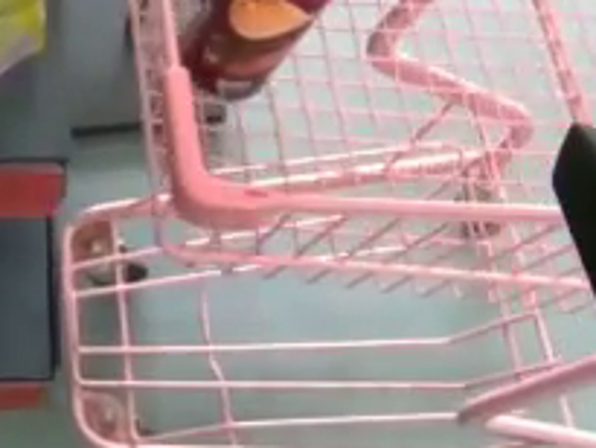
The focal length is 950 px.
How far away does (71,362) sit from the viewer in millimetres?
1004

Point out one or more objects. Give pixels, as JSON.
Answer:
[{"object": "cart", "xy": [379, 208]}]

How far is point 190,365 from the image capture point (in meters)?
1.159

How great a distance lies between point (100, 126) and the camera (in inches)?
49.29

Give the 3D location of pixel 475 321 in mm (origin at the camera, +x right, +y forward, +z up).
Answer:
(221, 1315, -126)

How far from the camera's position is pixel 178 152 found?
447mm

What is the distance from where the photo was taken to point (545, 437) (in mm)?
938

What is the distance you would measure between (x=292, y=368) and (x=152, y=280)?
207mm

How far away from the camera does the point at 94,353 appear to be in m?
1.081

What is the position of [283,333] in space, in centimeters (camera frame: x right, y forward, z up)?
(-2.4, 123.8, -13.8)

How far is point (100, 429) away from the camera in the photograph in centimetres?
102.0

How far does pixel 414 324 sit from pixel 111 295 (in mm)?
405

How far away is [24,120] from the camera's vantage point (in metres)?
0.676
